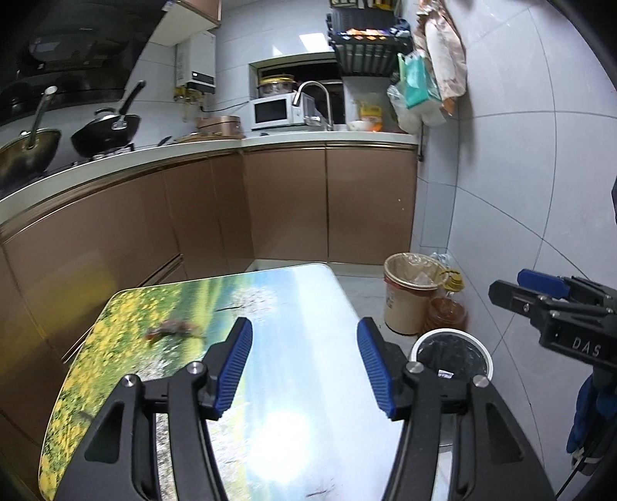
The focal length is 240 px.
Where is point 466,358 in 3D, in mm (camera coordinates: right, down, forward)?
(482, 295, 547)

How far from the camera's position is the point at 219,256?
105.0cm

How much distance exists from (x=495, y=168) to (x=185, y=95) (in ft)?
5.938

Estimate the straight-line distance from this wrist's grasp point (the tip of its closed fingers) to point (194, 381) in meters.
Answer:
0.075

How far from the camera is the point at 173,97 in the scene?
1.145m

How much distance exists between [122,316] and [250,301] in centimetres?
31.4

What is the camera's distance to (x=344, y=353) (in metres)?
0.335

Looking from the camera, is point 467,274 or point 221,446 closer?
point 221,446

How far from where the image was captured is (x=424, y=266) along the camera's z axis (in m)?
0.943

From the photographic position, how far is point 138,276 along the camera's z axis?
0.582 metres

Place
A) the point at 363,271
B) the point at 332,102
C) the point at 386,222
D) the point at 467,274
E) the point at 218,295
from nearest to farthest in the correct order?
the point at 218,295 → the point at 467,274 → the point at 386,222 → the point at 363,271 → the point at 332,102

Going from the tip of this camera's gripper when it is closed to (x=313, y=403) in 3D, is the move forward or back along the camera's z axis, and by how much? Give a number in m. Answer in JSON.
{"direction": "forward", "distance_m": 0.132}

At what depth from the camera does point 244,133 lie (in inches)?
63.15

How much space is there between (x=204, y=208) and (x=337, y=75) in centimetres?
155.6

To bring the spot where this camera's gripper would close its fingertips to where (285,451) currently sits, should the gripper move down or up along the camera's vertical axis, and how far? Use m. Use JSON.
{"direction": "down", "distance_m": 0.181}

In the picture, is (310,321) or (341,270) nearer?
(310,321)

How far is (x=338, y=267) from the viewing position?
1361mm

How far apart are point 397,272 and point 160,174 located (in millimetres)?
1005

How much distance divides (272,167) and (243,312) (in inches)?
36.96

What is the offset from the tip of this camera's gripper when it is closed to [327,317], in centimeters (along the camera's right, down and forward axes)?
(3.8, 6.7, 28.0)

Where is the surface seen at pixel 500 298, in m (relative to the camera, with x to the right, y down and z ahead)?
(0.147, 0.030, 0.133)

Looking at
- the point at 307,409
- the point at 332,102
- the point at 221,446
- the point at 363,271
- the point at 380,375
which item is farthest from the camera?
the point at 332,102

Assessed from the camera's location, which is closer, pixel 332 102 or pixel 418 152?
pixel 418 152

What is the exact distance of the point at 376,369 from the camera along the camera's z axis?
0.275 feet

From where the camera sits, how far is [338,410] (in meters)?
0.250

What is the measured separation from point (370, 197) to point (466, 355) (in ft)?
2.807

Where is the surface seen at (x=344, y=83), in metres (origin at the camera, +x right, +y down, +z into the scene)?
(0.274, -1.248, 1.322)
